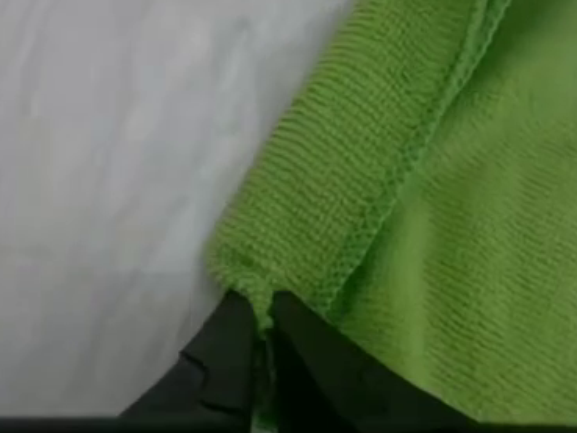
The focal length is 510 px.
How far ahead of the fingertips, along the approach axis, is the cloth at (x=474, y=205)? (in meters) roughly 0.022 m
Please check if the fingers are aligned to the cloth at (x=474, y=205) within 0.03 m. no
